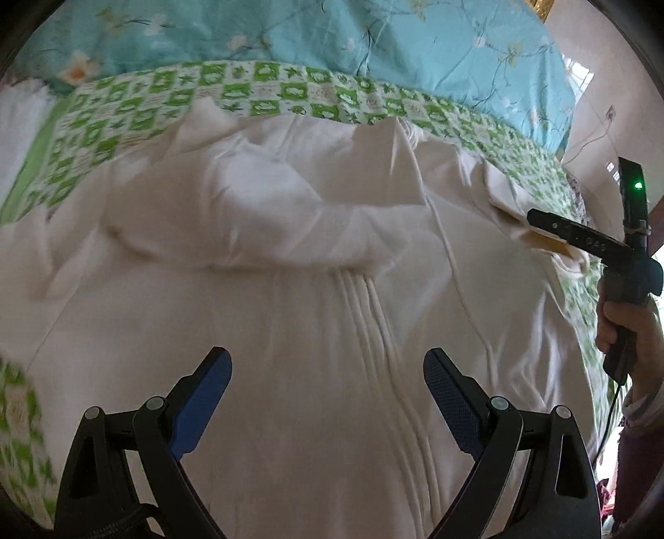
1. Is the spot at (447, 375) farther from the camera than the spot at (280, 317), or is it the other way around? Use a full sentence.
Of the spot at (447, 375) and the spot at (280, 317), the camera is farther from the spot at (280, 317).
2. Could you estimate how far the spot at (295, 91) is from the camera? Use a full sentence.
The distance from the camera to the spot at (295, 91) comes out to 32.0 centimeters.
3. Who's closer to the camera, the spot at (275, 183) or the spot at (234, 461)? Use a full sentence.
When the spot at (275, 183) and the spot at (234, 461) are compared by distance to the camera, the closer is the spot at (234, 461).
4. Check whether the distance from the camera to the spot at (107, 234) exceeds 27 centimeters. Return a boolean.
False
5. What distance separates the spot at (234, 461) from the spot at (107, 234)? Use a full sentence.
Measured in 3D, the distance from the spot at (234, 461) to the spot at (107, 234) is 19.7 centimeters.
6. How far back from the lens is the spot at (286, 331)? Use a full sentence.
Measured from the camera, the spot at (286, 331) is 17.9 centimeters away.
